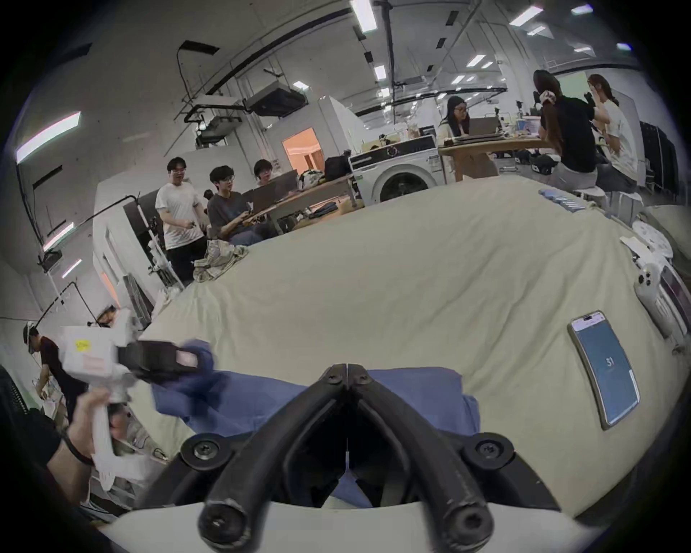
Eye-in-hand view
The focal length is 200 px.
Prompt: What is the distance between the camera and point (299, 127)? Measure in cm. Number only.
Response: 501.0

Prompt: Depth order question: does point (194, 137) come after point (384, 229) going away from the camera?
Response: yes

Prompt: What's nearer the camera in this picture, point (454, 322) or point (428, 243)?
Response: point (454, 322)

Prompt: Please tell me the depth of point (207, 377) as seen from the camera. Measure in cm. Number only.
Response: 21.6

